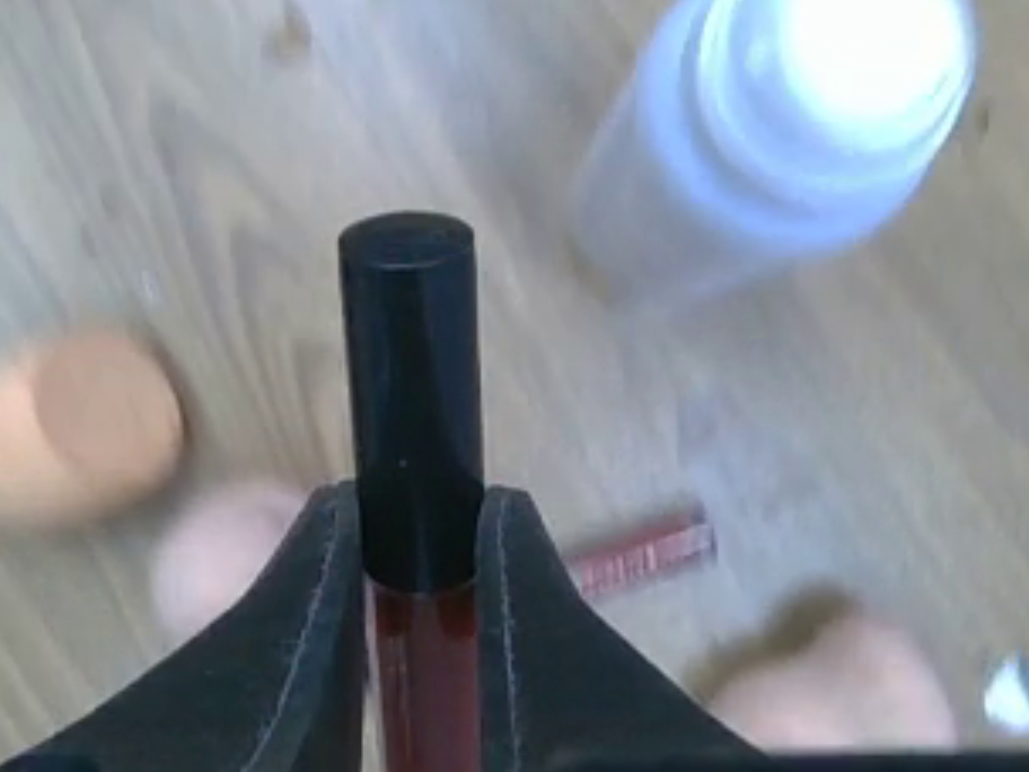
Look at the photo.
Roughly where is the white bottle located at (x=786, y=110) relative to the camera, in inches? Use x right, y up, z backward for the axes and give x, y, z.
=> (1.4, 1.1, -6.1)
